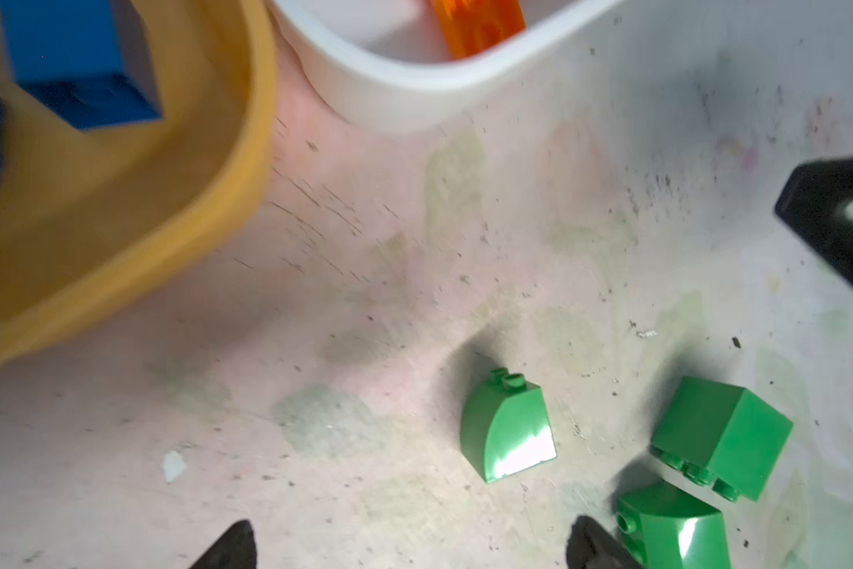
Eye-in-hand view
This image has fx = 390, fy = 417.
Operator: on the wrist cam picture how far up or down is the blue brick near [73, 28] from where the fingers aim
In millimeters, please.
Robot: 106 up
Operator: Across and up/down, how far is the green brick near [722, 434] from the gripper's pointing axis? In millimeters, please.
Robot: 139 to the right, then 35 down
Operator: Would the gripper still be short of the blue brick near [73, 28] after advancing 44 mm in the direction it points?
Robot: yes
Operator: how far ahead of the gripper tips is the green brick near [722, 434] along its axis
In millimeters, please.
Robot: 67
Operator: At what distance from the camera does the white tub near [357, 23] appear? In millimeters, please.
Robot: 164
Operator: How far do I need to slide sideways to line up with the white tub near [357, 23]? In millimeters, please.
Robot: 20 to the left
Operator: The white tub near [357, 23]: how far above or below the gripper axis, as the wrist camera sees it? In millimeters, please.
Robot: 114 up
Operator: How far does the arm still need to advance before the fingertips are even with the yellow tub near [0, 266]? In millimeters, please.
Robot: 76
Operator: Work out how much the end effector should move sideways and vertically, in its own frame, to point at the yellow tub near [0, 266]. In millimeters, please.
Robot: 151 to the left, then 36 up
